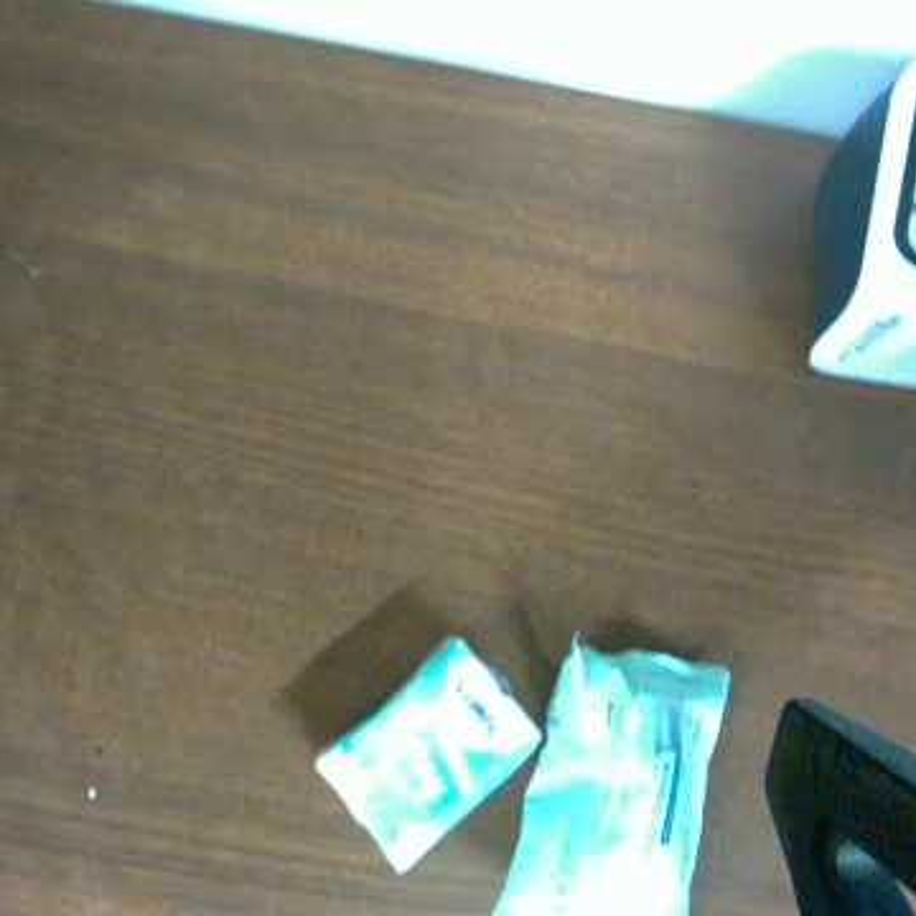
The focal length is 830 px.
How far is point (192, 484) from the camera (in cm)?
37.6
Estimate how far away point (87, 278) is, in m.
0.404
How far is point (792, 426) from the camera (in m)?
0.396
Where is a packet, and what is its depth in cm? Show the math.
Location: (436, 749)
Endpoints: (357, 818), (504, 684)
Size in the image = sqrt((504 - 357)**2 + (818 - 684)**2) = 199 px
Physical size ~ 7.6 cm
Depth = focal length * physical size / size in the image = 830 * 7.6 / 199 = 31.7 cm
